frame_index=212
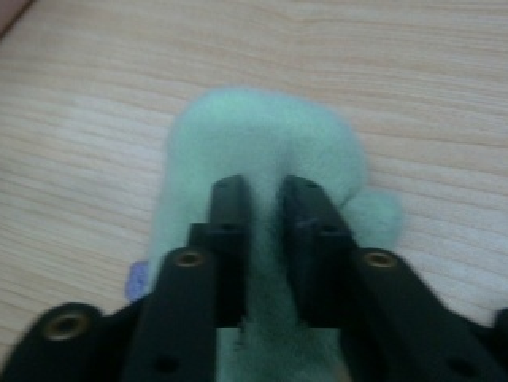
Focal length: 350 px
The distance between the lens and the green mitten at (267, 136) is 94 millimeters.
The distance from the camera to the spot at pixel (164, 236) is 98 millimeters.
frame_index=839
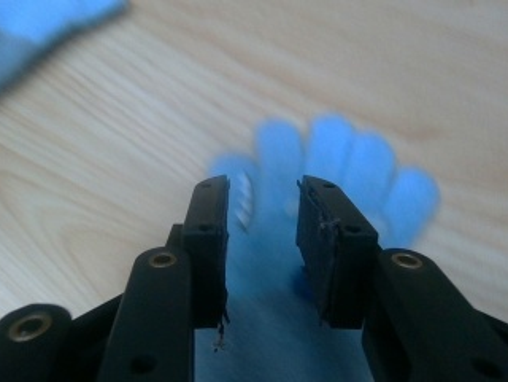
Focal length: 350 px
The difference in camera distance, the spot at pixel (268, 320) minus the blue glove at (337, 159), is -40 millimeters.
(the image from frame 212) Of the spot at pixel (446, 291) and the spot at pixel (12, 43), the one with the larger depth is the spot at pixel (12, 43).
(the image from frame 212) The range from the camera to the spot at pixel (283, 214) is 93 millimeters.
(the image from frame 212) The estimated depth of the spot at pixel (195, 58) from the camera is 164 millimeters.
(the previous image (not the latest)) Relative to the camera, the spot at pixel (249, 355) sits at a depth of 79 millimeters.
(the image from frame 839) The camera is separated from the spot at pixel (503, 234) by 143 millimeters.
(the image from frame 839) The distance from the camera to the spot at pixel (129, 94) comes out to 158 millimeters.
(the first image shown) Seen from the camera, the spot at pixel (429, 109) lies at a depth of 143 millimeters.
